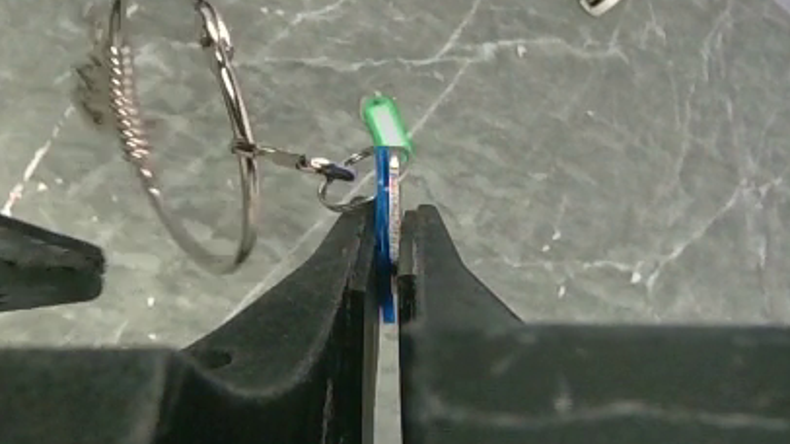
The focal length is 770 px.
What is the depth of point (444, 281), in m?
0.100
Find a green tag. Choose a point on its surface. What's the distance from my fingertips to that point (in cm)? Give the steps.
Where the fingertips would meet: pixel (411, 211), depth ≈ 14.9 cm
Green tag: pixel (380, 110), depth ≈ 51.0 cm
Forward = object depth - fingertip depth = 51.0 - 14.9 = 36.1 cm
Right of the fingertips ≈ -2.8 cm
Down from the fingertips ≈ -2.7 cm
Distance = sqrt(forward^2 + right^2 + down^2) = sqrt(36.1^2 + (-2.8)^2 + (-2.7)^2) = 36.3 cm
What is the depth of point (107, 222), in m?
0.403
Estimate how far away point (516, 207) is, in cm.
54.5
